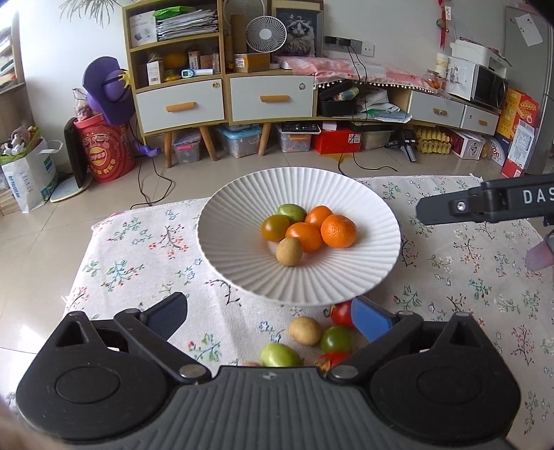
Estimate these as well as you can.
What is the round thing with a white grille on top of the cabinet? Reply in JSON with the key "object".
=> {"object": "fan"}
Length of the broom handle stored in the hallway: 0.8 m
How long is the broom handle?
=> The broom handle is 0.8 m long.
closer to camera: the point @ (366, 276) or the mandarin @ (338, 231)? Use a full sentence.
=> Comparing the point @ (366, 276) with the mandarin @ (338, 231), the nearer to the camera is the point @ (366, 276).
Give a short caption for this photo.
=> A gripper reaches over a flowery tablecloth with a big white bowl of colourful fruit in a cluttered room.
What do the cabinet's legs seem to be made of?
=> They look like they're made of wood.
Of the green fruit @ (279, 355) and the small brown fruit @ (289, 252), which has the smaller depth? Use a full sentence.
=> Looking at the green fruit @ (279, 355) and the small brown fruit @ (289, 252), the camera sits closer to the green fruit.
